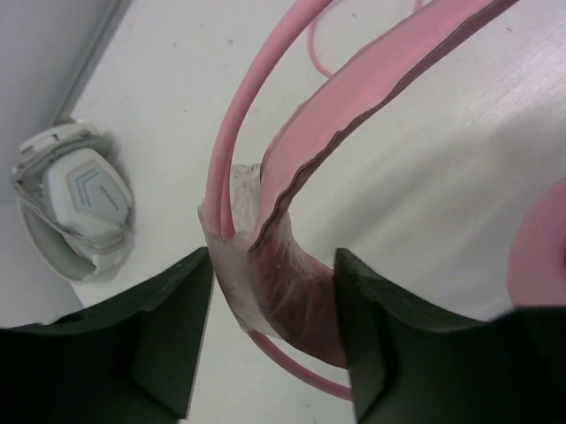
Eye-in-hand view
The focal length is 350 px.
left or right of the jaws: the pink headband at pixel 372,79
Answer in a sentence.
Compared with the jaws, the pink headband at pixel 372,79 is off to the right.

